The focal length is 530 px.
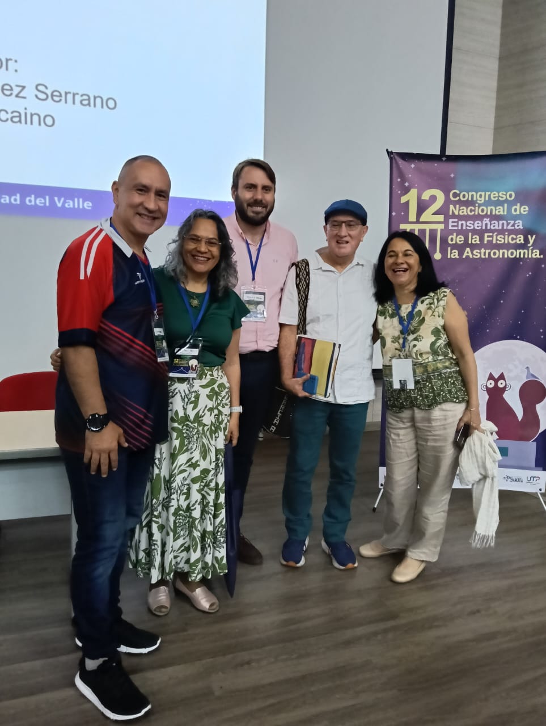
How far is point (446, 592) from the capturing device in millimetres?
2223

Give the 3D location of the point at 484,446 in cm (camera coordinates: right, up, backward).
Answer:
(86, -34, -214)

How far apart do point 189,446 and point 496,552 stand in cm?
170

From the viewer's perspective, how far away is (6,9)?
271 cm

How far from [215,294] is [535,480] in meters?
2.31

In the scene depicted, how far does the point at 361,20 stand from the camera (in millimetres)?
3826

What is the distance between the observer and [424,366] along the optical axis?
218 centimetres

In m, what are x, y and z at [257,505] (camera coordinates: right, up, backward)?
(-0.09, -0.82, -3.05)

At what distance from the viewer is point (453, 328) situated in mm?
2131

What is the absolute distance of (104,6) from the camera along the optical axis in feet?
9.54

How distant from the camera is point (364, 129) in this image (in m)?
4.02

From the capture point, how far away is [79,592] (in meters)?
1.48

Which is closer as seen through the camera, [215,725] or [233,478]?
[215,725]

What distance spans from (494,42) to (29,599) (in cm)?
552

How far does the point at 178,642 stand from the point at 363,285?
1.52 metres

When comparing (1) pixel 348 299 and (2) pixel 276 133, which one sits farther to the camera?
(2) pixel 276 133

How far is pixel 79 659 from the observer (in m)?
1.72

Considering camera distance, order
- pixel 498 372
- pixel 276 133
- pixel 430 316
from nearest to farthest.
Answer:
1. pixel 430 316
2. pixel 498 372
3. pixel 276 133

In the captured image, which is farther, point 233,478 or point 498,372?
point 498,372

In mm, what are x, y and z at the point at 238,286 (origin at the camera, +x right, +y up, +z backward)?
(-145, 321, -2201)

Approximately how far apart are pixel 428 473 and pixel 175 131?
2.45 m

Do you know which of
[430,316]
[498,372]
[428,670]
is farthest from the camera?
[498,372]

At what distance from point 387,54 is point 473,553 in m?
3.51
